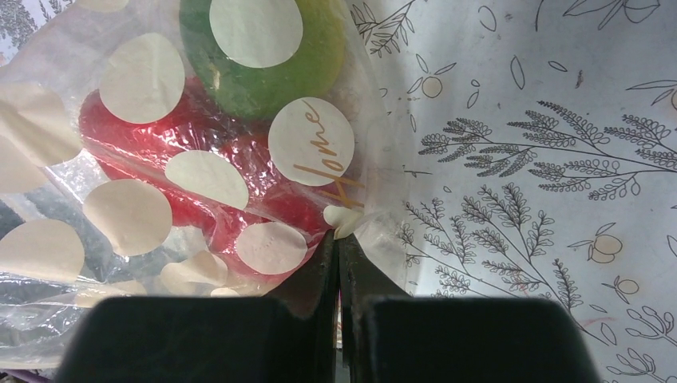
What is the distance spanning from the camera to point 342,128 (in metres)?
0.133

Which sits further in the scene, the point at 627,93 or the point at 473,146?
the point at 473,146

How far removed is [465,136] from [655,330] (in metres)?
0.114

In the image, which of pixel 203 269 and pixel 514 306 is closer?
pixel 514 306

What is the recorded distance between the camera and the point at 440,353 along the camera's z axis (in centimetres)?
3.1

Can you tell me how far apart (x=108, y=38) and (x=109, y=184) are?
0.053m

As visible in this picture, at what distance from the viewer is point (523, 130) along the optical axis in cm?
14.3

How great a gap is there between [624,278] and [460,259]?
67mm

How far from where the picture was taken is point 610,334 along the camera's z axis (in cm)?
15.3

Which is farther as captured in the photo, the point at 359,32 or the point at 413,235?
the point at 413,235

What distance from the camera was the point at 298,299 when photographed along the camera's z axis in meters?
0.076

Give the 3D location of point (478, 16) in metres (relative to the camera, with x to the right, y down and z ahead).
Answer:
(0.055, -0.072, 0.137)

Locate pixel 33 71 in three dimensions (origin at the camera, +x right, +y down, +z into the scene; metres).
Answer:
(-0.112, -0.045, 0.124)

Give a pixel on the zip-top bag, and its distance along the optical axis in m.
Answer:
(199, 152), 0.126 m

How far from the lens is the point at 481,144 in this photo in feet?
0.503

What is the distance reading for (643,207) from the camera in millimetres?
132

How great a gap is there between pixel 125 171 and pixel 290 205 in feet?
0.206

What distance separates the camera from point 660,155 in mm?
124
